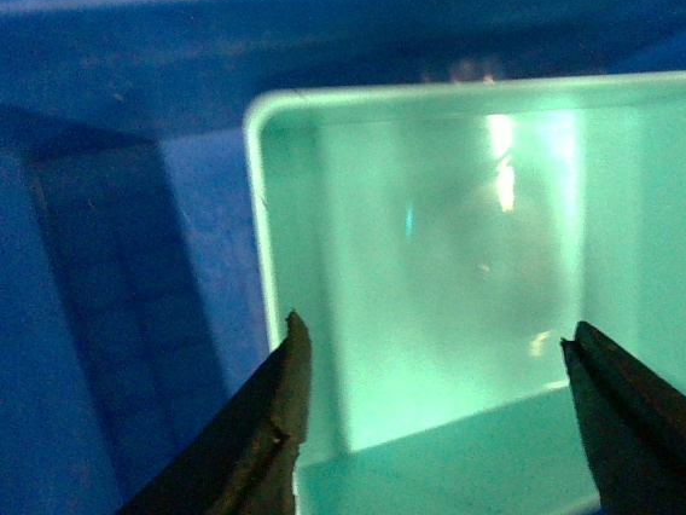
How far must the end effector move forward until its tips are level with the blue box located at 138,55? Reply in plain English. I'd say 10.4 centimetres.
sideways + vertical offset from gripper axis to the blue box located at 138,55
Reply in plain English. The sideways and vertical offset from the gripper's axis to the blue box located at 138,55 is 9.9 centimetres left and 3.9 centimetres up.
